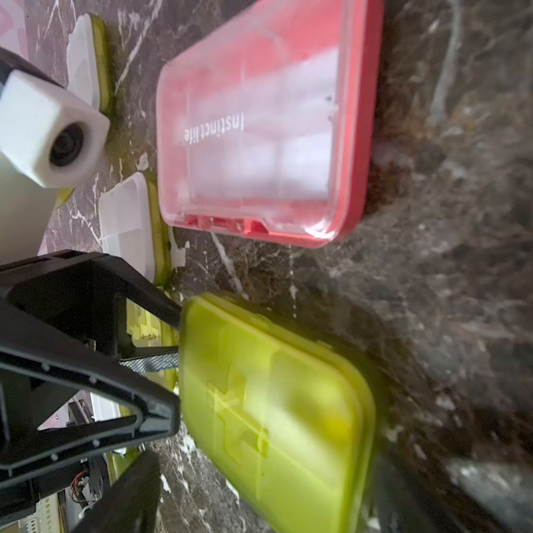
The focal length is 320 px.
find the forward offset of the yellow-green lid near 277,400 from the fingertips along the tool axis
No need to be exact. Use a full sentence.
The axial distance from the jaws to the yellow-green lid near 277,400 is 0.02 m.
